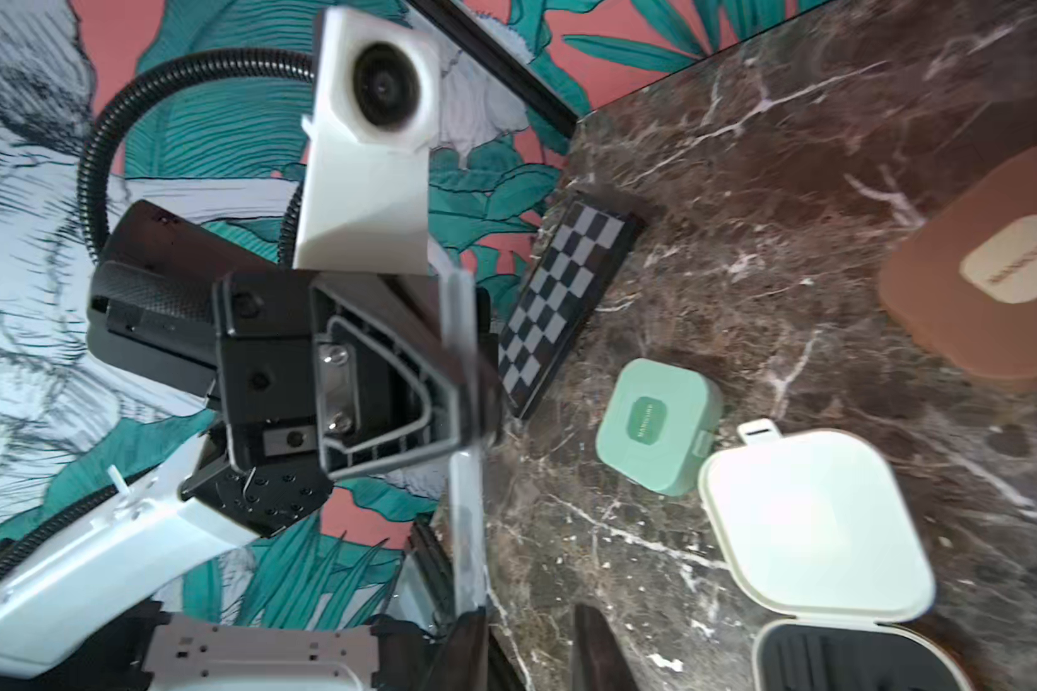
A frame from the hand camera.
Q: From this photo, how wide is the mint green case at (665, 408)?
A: 106mm, roughly.
